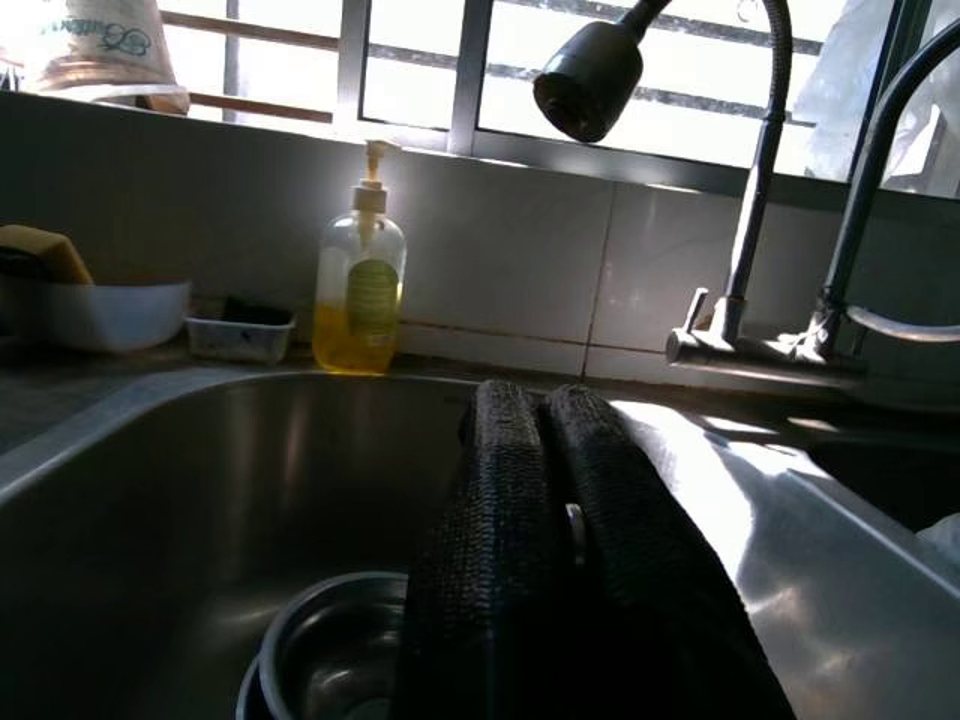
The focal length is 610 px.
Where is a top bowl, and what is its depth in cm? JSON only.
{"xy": [98, 318], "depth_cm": 43.9}
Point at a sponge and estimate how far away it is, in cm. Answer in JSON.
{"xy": [51, 248], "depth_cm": 42.3}
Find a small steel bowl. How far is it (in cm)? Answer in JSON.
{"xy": [332, 644], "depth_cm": 36.9}
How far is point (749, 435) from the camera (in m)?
0.484
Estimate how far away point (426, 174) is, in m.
0.535
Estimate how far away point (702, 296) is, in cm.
48.0
